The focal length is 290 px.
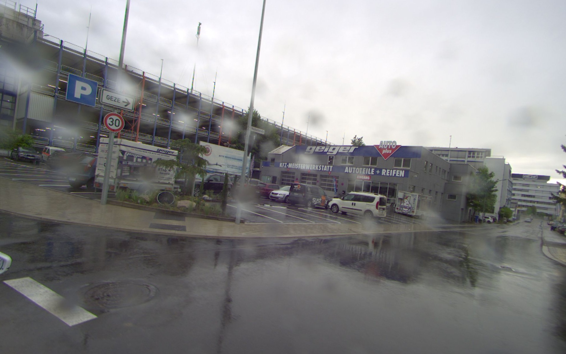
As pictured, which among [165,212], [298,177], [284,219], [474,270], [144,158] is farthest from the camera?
[298,177]

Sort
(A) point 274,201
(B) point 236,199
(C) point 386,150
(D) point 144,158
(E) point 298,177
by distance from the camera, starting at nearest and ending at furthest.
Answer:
(D) point 144,158
(B) point 236,199
(A) point 274,201
(C) point 386,150
(E) point 298,177

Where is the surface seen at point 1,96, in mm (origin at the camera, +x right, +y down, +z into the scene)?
(-35594, -10707, 36618)

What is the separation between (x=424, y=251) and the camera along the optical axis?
10.2 metres

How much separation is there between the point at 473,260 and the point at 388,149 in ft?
118

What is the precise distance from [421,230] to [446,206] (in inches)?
1430

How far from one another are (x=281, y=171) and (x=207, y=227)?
44128mm

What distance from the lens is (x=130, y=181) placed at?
10.9 metres

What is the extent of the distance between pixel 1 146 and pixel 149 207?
34.2m

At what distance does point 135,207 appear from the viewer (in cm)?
945

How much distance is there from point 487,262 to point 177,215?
10186 millimetres

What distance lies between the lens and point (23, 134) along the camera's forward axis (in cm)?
3479

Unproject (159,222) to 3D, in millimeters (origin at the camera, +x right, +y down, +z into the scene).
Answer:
(-3468, 1015, 8081)

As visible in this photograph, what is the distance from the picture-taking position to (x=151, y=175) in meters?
11.7

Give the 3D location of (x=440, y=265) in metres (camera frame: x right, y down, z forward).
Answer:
(4.28, 2.14, 7.99)

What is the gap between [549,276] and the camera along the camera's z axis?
8.24 meters

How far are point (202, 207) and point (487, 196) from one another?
56.6 metres

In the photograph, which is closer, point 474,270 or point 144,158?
point 474,270

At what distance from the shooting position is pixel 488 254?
11228mm

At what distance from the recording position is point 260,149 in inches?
2259

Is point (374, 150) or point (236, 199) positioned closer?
point (236, 199)

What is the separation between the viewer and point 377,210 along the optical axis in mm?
20286

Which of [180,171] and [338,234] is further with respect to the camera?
[338,234]
